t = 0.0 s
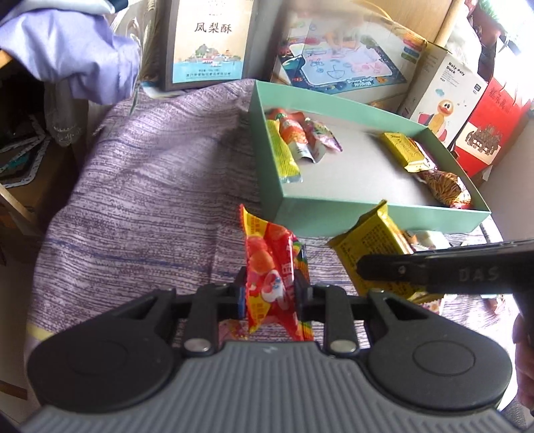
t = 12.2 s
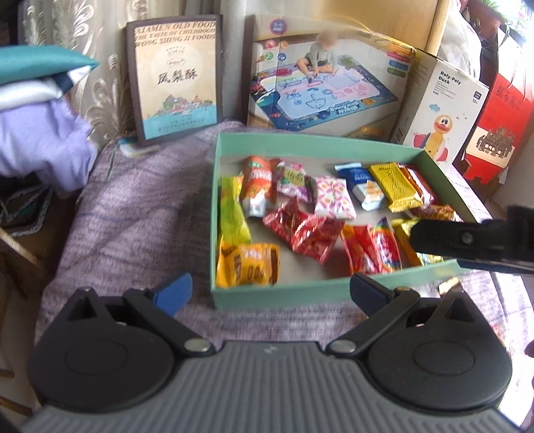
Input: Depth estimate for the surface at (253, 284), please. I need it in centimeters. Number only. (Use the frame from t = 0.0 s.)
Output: 13.0
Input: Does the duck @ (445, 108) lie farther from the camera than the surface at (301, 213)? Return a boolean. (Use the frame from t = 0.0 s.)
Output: True
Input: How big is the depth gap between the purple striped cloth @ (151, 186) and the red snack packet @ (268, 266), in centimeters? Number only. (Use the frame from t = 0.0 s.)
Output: 9.3
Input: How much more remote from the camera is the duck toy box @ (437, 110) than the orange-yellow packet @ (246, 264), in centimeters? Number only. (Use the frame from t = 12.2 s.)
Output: 12.4
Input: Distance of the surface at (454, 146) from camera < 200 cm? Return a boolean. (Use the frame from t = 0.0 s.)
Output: True
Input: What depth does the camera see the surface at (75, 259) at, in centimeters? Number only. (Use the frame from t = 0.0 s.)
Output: 16.8
